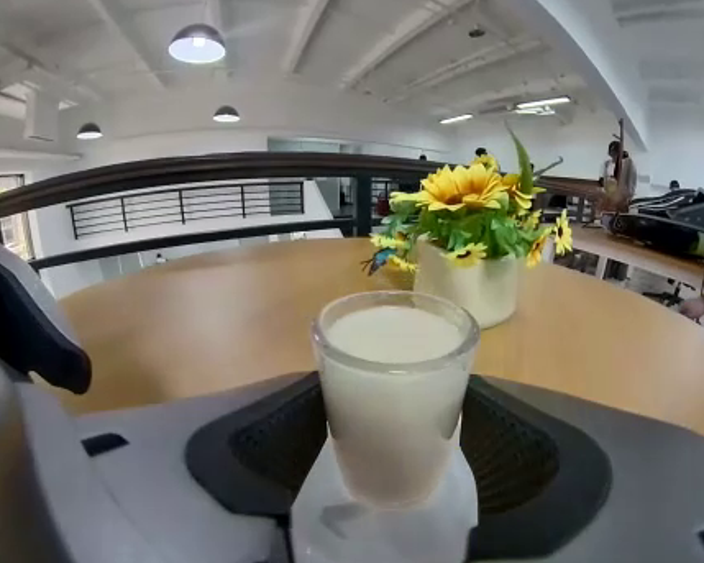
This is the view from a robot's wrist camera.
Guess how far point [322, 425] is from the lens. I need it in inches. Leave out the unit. 3.5
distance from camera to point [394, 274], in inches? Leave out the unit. 15.4
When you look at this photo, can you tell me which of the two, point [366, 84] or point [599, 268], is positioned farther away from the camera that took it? point [366, 84]
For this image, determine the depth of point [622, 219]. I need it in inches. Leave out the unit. 23.7
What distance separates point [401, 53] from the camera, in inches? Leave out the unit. 132.7
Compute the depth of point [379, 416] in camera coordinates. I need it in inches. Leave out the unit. 2.7
